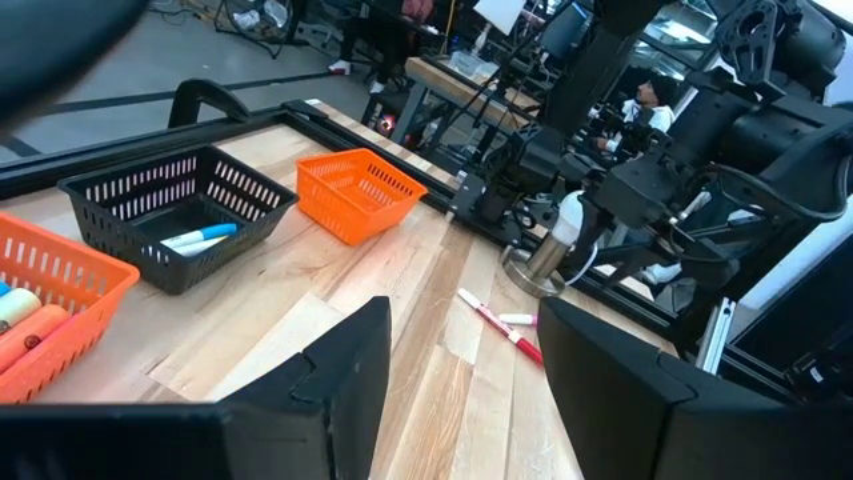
If this photo were printed on thin paper and viewed from the back against a light, which side would the orange basket near (77,279) be on, left or right?
=> Right.
Which half of the picture would contain the black basket near (147,200), left or right, after a flip that keeps the top and bottom edges where they are?
=> Right.
In a vertically flipped version of this photo, is the orange basket near (77,279) on the right or left?
=> Left.
